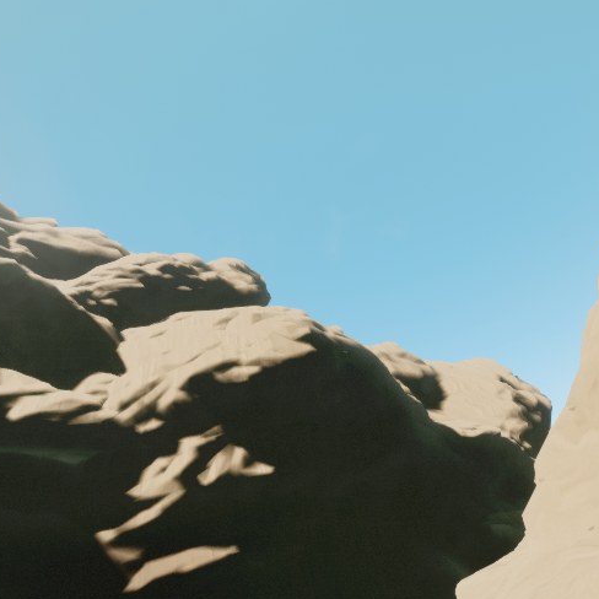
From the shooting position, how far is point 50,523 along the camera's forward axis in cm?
2697

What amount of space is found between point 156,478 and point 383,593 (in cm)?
2031

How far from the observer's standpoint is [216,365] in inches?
1491

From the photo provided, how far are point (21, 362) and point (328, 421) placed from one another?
31.4m

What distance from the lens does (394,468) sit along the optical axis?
4335 cm

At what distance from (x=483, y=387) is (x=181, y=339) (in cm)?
5862

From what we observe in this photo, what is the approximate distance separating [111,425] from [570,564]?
3441 centimetres

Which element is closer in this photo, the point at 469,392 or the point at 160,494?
the point at 160,494

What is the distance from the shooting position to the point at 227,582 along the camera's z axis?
28988 millimetres

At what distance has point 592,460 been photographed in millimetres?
12287

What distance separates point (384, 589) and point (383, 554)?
3.54 meters

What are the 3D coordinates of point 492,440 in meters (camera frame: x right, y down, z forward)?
(28.91, 21.04, 55.37)

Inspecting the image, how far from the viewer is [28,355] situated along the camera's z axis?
43378mm

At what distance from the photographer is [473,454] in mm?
53059

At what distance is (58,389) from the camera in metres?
38.4

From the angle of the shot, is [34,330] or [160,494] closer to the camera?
[160,494]

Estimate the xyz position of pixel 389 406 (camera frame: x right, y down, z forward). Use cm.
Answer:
(1141, 1349, 4765)

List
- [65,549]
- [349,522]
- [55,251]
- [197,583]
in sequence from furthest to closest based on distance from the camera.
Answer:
[55,251], [349,522], [197,583], [65,549]

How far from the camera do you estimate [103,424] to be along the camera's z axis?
3481 centimetres

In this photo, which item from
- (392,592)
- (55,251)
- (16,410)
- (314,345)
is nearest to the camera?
(392,592)

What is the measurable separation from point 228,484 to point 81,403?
1459cm

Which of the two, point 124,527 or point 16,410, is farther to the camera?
point 16,410

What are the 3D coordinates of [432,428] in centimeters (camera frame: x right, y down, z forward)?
(1877, 1821, 5281)
